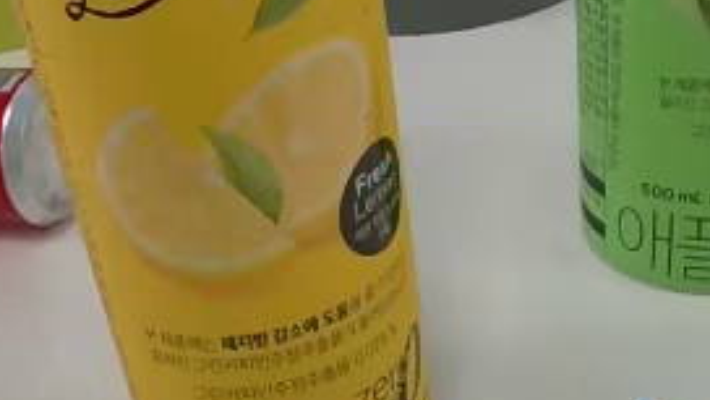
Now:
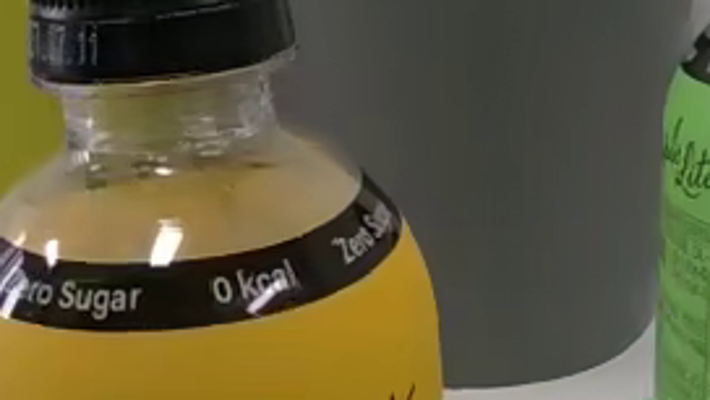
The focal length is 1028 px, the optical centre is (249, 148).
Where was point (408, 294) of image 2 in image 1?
out of view
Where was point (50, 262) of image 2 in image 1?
out of view
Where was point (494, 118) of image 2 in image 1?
out of view
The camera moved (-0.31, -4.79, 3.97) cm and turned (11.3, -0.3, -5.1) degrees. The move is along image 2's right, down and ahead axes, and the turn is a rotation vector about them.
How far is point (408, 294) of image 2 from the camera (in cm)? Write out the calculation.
Match in image 1: out of view, so can't triangulate
Estimated depth ~ 11.8 cm
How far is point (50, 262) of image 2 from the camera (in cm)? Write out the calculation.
Match in image 1: out of view, so can't triangulate
Estimated depth ~ 11.1 cm
